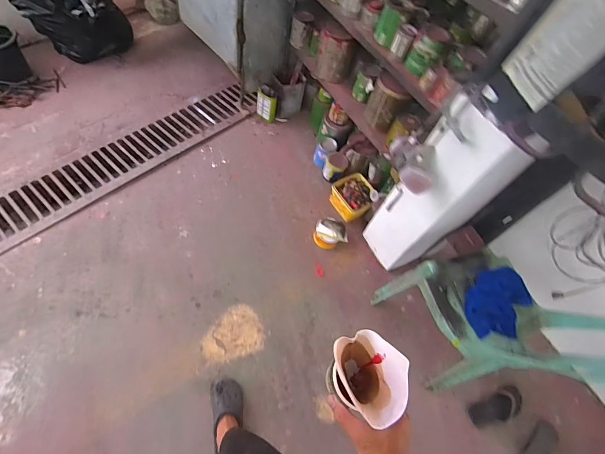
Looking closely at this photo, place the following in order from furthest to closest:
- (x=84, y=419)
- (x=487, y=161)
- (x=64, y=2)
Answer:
1. (x=64, y=2)
2. (x=84, y=419)
3. (x=487, y=161)

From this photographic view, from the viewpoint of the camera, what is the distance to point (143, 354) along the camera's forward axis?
4.163ft

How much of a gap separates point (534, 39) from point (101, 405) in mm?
1689

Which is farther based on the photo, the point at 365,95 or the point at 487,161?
the point at 365,95

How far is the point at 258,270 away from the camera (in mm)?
1510

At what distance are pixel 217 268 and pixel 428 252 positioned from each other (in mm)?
996

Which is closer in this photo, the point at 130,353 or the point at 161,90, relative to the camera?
the point at 130,353

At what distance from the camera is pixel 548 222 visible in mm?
1344

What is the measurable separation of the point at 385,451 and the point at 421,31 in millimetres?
1285

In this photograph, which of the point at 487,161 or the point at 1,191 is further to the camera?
the point at 1,191

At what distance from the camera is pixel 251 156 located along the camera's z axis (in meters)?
1.864

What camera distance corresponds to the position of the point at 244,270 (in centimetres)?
148.8

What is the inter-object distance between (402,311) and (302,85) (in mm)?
1352

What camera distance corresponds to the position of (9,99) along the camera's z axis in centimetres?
185.4

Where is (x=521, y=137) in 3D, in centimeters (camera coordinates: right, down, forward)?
(59.0, -24.1, 88.9)

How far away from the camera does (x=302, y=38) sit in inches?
67.15

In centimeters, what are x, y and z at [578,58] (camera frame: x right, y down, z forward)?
(58.1, -35.5, 69.5)

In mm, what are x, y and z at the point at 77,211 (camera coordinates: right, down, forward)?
(-1031, -73, 1517)

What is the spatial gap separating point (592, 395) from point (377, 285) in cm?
106.5

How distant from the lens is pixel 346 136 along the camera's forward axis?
1.833 m

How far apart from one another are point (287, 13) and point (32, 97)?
152.1 centimetres

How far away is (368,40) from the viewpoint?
134.9 cm

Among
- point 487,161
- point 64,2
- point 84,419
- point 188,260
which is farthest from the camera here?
point 64,2
